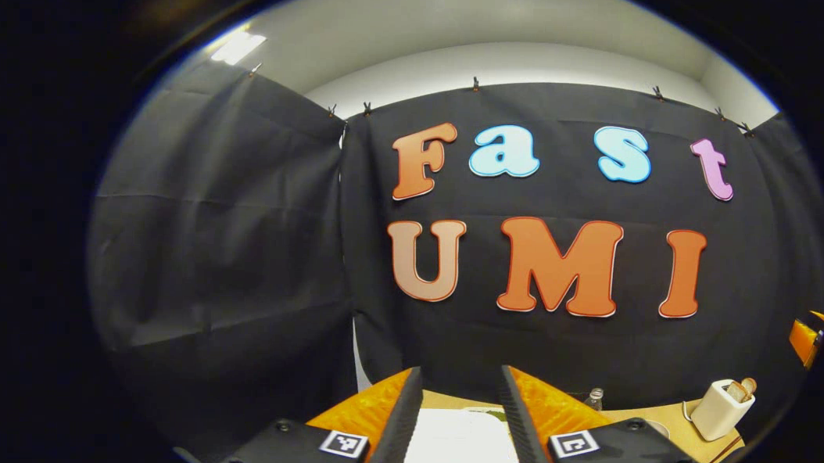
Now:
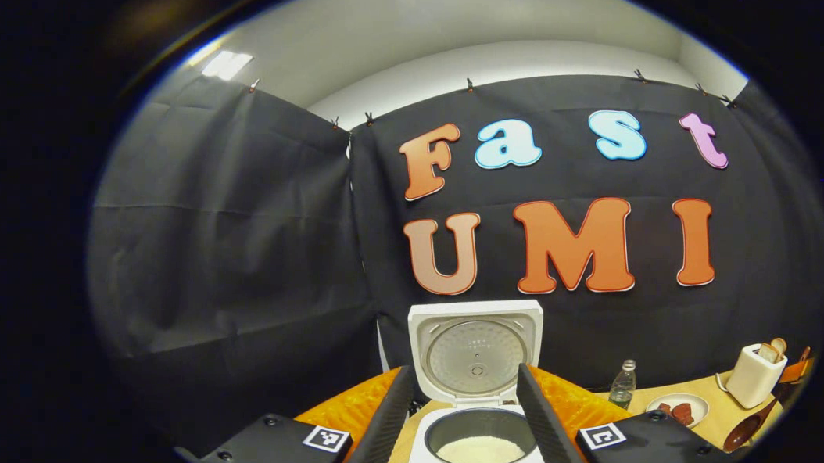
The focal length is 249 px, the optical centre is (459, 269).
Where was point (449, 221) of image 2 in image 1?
[435, 227]
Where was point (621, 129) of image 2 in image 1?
[627, 148]
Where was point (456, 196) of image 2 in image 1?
[445, 201]
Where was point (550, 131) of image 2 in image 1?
[552, 142]
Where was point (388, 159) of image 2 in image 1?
[381, 153]
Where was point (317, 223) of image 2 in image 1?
[300, 216]
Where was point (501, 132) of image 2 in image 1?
[500, 138]
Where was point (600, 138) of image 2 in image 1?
[603, 156]
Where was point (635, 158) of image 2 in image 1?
[636, 181]
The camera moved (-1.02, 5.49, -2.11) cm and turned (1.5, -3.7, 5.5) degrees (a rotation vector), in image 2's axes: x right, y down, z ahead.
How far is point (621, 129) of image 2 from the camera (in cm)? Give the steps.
In image 1: (627, 148)
Lens distortion: too large to triangulate
Depth ≈ 55.9 cm
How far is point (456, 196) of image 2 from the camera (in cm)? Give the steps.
In image 1: (445, 201)
Lens distortion: too large to triangulate
Depth ≈ 87.6 cm
